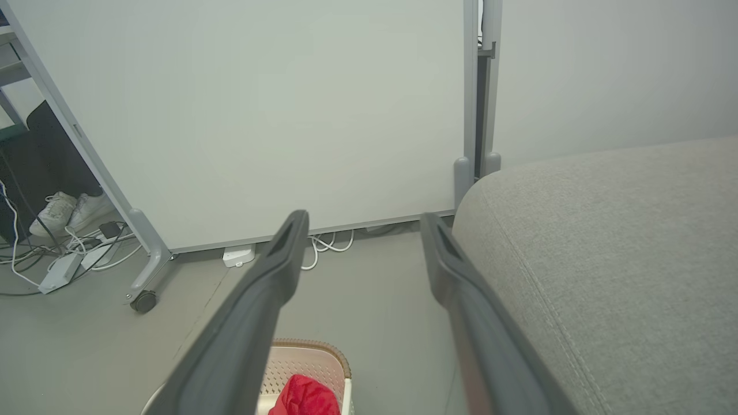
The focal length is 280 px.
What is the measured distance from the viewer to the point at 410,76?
63.7 cm

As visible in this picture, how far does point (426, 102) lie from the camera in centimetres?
66.8

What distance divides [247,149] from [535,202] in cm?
66.4

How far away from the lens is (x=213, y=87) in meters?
0.652

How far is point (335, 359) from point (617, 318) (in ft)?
1.208

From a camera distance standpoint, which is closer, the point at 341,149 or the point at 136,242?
the point at 341,149

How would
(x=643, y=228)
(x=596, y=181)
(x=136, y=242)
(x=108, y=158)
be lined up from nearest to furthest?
(x=643, y=228), (x=596, y=181), (x=108, y=158), (x=136, y=242)

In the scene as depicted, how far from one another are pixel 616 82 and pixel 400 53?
0.512 metres

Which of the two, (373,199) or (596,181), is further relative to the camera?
(373,199)

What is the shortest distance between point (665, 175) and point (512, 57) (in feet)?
1.353

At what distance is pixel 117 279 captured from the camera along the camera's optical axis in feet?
3.168

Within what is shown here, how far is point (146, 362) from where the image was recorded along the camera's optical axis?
2.177 feet

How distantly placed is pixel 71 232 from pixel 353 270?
4.445ft

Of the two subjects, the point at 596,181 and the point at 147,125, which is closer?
the point at 596,181

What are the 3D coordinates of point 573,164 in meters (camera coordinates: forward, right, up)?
(0.403, 0.303, 0.061)

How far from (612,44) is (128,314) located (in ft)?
4.698

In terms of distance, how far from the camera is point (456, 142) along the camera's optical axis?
721 mm

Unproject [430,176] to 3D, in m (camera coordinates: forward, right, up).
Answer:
(0.773, 0.177, 0.082)

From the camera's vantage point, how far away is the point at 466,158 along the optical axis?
0.742m

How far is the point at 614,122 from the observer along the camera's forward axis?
686 mm

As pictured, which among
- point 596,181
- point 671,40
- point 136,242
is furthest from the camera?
point 136,242

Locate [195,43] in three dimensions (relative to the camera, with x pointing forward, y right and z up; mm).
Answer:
(602, -373, 356)

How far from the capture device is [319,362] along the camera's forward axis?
1.554 feet
